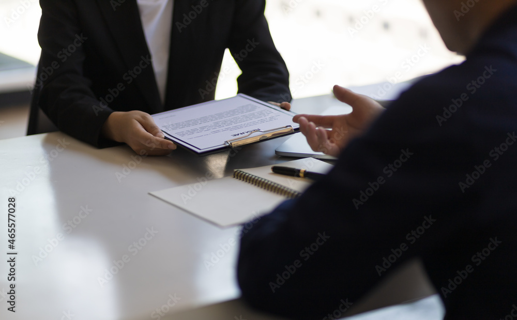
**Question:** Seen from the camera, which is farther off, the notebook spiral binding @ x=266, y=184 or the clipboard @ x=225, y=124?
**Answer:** The clipboard

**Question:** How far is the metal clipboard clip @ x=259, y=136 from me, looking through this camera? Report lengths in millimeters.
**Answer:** 1455 mm

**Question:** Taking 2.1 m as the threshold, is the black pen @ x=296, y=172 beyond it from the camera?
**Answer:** No

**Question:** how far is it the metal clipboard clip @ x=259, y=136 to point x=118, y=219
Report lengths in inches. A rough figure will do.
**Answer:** 14 in

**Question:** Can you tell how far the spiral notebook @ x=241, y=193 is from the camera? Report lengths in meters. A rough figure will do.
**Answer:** 1.29 m

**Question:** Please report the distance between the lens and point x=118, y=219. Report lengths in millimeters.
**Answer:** 1227 mm

